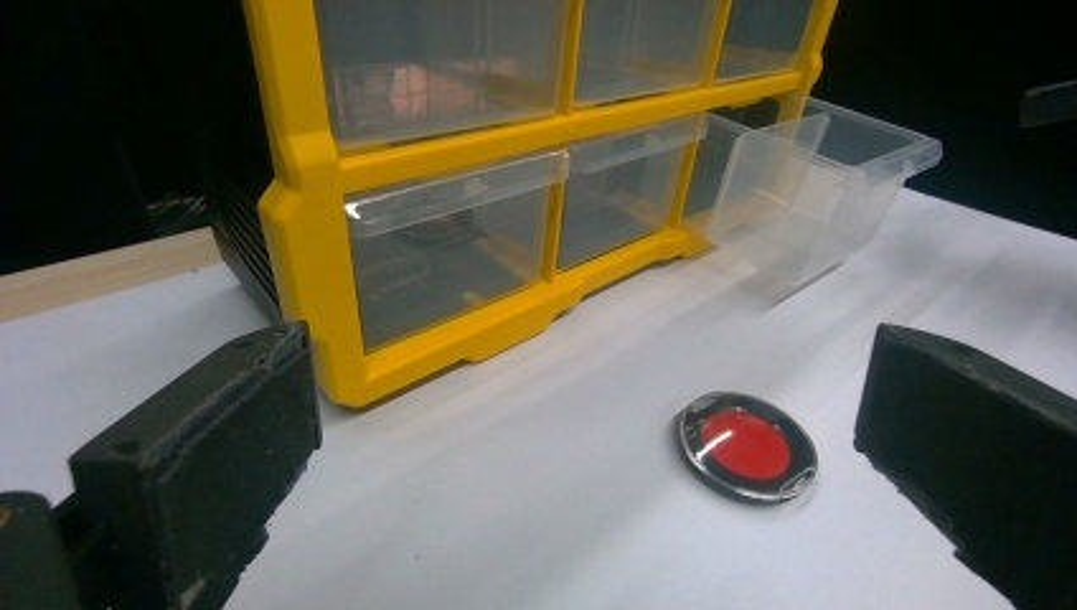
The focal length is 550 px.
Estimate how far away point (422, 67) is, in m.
0.208
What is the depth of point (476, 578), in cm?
20.7
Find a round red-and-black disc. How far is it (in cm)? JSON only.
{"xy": [750, 451], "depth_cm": 25.5}
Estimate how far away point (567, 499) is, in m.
0.237
